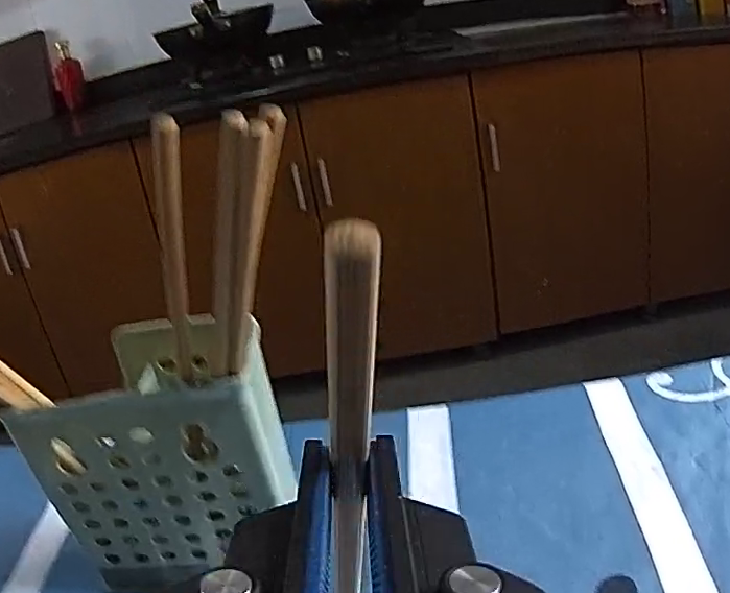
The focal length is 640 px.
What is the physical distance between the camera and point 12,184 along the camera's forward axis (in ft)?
4.451

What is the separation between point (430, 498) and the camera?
1.250 feet

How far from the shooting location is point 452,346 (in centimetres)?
162.1

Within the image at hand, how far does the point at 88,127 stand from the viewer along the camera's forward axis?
139.7 centimetres

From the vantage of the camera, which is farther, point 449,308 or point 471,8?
point 471,8

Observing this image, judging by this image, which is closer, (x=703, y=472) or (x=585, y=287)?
(x=703, y=472)

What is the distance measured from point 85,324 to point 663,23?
166.6 cm

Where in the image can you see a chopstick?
(351, 372)

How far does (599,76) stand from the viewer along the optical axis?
4.359ft

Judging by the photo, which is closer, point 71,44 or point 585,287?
point 585,287

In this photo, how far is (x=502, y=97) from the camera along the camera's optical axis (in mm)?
1346

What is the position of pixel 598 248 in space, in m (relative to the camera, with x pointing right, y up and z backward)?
(0.574, 0.117, -1.512)

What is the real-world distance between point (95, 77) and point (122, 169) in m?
0.655

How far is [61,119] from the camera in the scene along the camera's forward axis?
5.481 feet

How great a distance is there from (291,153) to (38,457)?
116.2 centimetres

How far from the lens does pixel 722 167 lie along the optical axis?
1.423m

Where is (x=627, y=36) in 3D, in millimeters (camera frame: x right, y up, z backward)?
(603, 595, -1307)

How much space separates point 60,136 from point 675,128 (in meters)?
1.482
